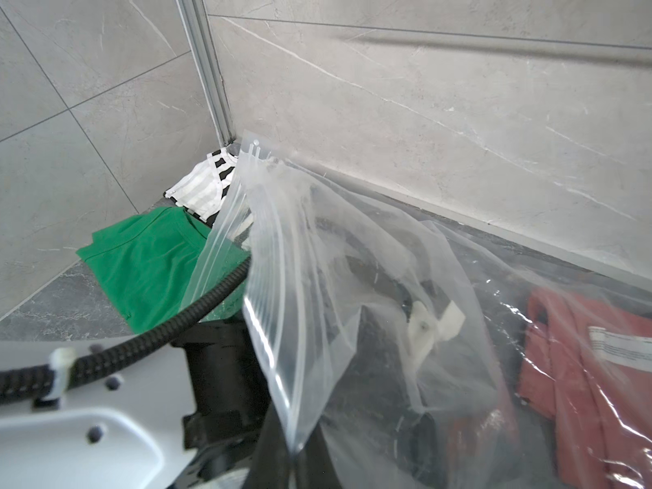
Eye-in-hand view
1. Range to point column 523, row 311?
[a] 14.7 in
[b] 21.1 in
[a]
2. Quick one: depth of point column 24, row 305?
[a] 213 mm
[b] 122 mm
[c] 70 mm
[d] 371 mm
[d]
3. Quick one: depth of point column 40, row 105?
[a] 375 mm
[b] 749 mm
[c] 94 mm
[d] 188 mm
[a]
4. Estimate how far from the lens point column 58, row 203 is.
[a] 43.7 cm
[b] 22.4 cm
[a]
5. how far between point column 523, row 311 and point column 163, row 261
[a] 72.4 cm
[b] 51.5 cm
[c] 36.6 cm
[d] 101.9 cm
[b]
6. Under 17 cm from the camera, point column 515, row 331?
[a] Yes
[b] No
[b]
